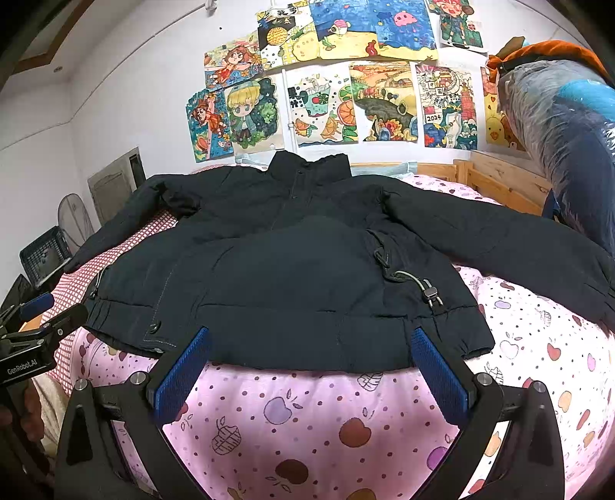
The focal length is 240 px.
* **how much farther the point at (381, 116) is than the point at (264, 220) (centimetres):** 35.4
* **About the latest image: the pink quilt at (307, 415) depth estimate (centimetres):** 11.9
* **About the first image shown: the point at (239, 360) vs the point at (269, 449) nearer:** point at (269, 449)
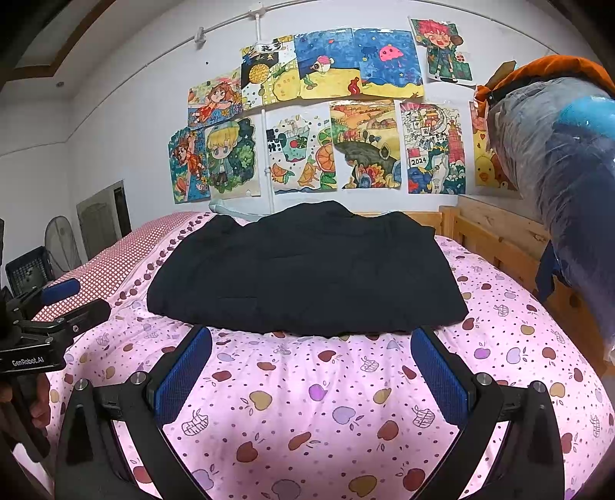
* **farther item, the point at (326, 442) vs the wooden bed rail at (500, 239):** wooden bed rail at (500, 239)
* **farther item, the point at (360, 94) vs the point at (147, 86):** point at (147, 86)
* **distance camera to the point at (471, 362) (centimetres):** 18.8
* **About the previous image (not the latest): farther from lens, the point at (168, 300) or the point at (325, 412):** point at (168, 300)
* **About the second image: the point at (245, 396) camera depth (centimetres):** 16.8
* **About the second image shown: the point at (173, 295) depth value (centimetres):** 34.6
